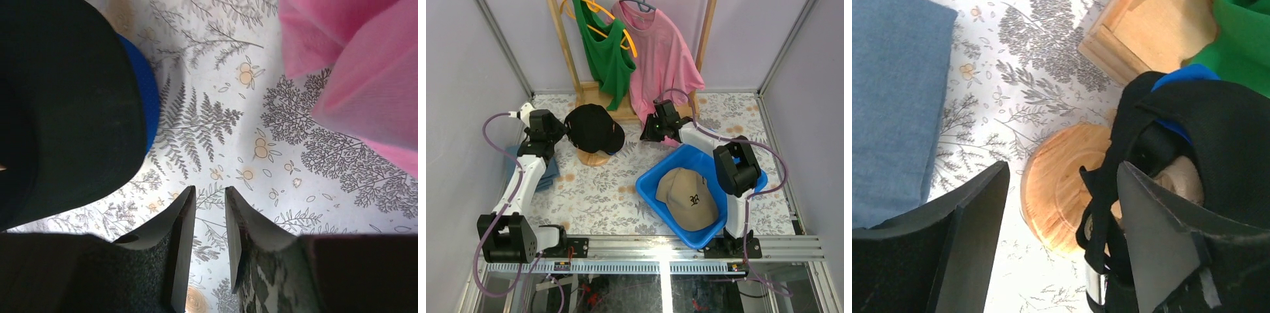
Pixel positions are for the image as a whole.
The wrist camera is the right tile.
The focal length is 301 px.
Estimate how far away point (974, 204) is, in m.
0.097
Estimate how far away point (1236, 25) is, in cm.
38.0
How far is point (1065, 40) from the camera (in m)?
0.367
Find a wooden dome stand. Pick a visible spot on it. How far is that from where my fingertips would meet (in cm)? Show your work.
Where the fingertips would meet: at (1062, 169), depth: about 14.9 cm
Wooden dome stand: at (1053, 198), depth: about 32.2 cm
Forward = object depth - fingertip depth = 32.2 - 14.9 = 17.3 cm
Right of the fingertips: about -1.4 cm
Down from the fingertips: about 5.3 cm
Straight-line distance = sqrt(forward^2 + right^2 + down^2) = sqrt(17.3^2 + (-1.4)^2 + 5.3^2) = 18.1 cm
